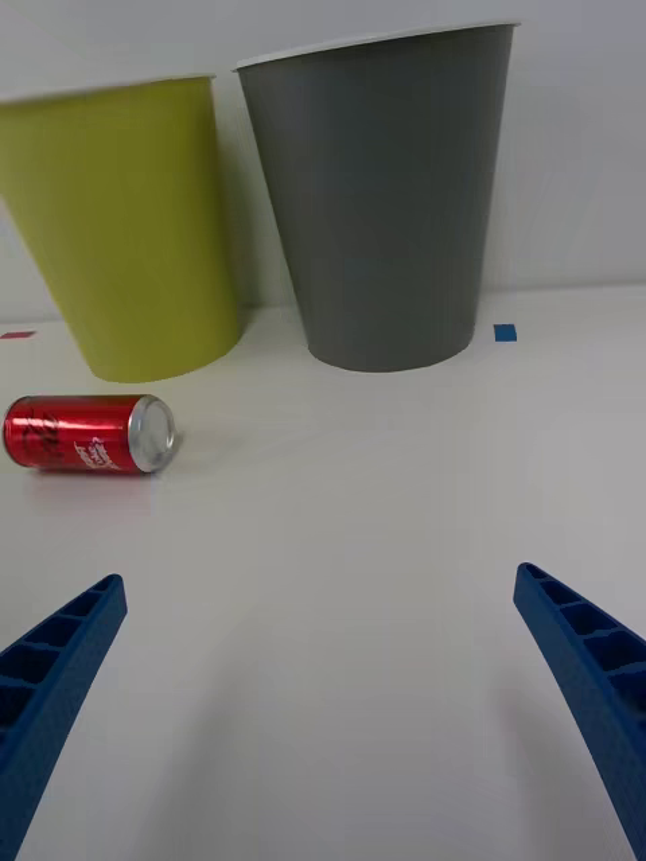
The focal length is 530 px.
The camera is 8.2 in above the table.
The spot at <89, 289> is 3.6 in above the table.
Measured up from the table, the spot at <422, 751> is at 0.0 in.
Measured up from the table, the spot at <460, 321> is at 1.2 in.
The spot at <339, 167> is 6.3 in above the table.
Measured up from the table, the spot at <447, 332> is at 1.0 in.
